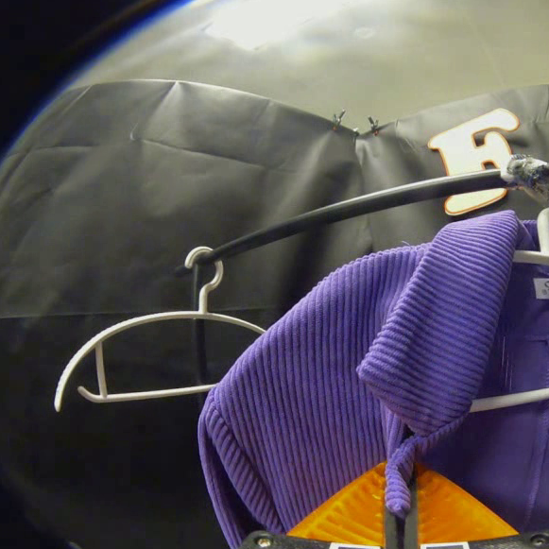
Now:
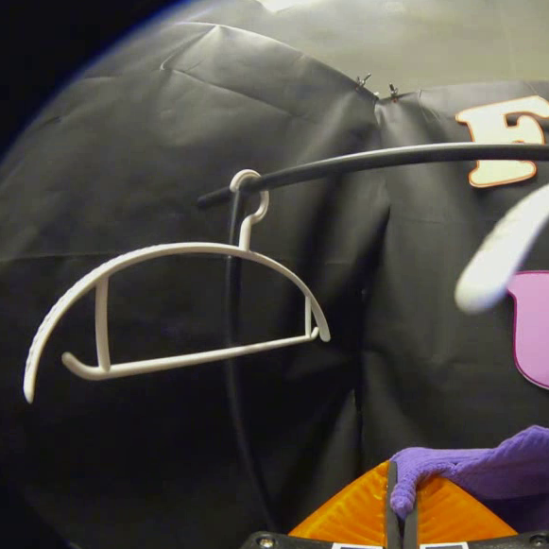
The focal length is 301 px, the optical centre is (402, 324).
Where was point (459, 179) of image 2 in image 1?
[436, 209]
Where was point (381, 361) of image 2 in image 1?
hidden
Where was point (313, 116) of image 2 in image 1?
[288, 165]
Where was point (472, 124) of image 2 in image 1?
[443, 149]
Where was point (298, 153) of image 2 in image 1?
[275, 206]
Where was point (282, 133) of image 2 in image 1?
[258, 188]
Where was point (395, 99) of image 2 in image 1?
[376, 132]
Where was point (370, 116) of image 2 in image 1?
[350, 155]
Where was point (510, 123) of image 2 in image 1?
[478, 142]
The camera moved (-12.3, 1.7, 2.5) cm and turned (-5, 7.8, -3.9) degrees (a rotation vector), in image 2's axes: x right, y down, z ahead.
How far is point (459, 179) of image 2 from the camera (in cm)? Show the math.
Same point in image 1: (436, 209)
Lens distortion: too large to triangulate
Estimated depth ~ 62.8 cm
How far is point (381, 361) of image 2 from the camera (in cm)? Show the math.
Same point in image 1: hidden, so can't triangulate
Estimated depth ~ 69.6 cm
